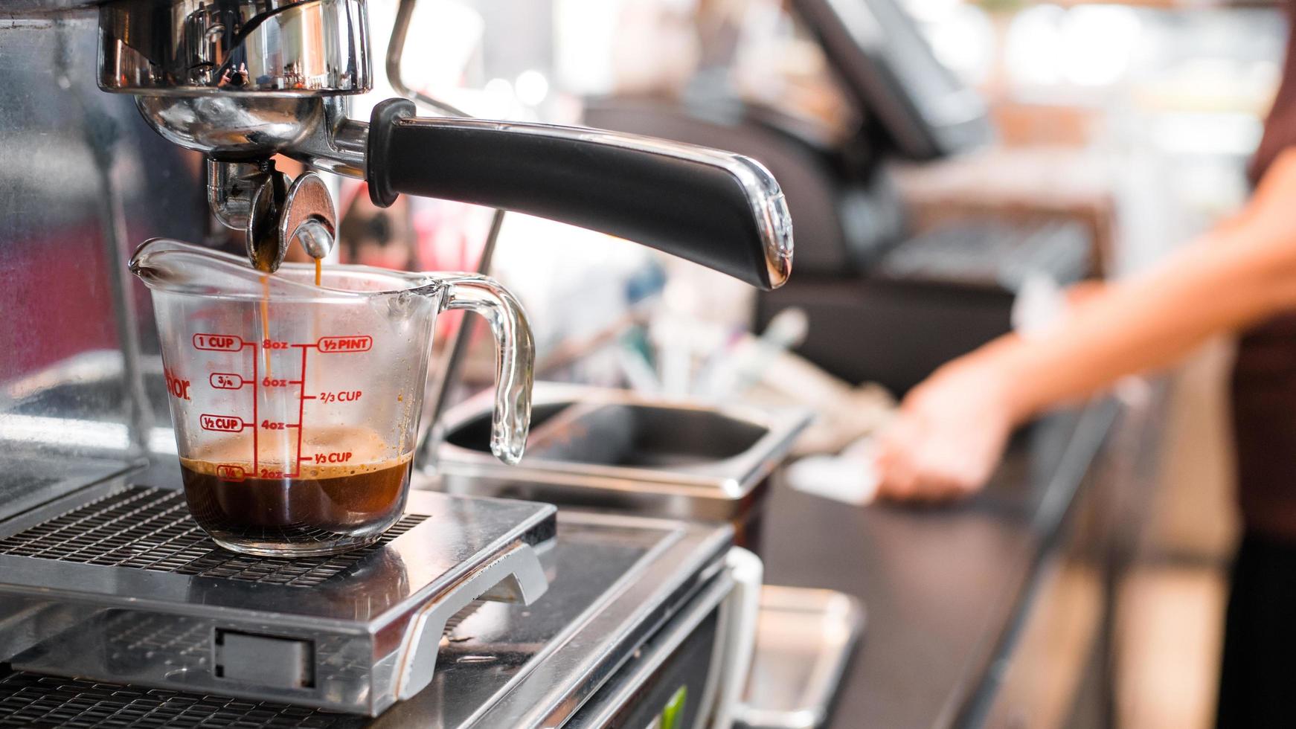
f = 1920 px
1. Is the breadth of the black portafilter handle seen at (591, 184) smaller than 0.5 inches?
No
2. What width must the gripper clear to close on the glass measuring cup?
4.2 inches
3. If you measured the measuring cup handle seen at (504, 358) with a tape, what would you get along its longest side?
It's 2.3 inches long.
